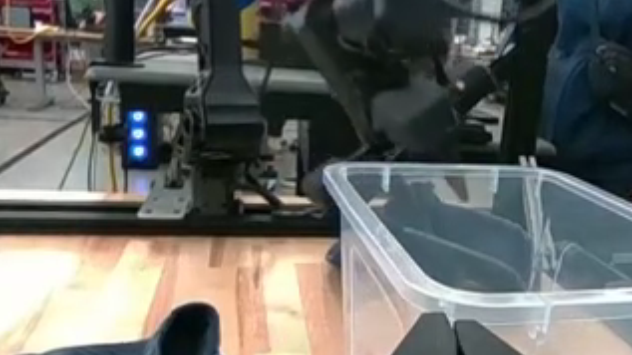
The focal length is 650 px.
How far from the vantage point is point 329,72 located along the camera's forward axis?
20.96 inches

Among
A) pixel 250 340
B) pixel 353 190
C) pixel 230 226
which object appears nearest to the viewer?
pixel 353 190

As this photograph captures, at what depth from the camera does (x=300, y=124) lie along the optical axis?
3.774 ft

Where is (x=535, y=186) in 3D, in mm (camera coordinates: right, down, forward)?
(163, 6, 463)

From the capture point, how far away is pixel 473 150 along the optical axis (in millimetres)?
833

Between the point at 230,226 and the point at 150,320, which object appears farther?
the point at 230,226

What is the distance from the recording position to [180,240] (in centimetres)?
74.0

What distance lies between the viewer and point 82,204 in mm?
804

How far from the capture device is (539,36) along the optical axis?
30.48 inches

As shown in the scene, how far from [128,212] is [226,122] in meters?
0.169

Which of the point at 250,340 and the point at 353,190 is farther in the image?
the point at 250,340

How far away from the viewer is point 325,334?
533 mm

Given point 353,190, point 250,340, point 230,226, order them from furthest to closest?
1. point 230,226
2. point 250,340
3. point 353,190

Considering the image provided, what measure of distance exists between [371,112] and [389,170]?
103 mm

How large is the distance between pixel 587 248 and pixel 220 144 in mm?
447

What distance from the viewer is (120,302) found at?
583 mm

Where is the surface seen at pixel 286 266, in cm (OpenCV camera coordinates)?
(-2.9, 9.3, 67.4)

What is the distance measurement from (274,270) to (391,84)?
0.238 meters

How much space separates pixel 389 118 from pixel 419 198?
10.1 centimetres

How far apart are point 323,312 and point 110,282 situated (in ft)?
0.675

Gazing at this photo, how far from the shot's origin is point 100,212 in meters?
0.784

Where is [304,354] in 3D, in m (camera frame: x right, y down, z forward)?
(-0.009, 0.139, 0.504)
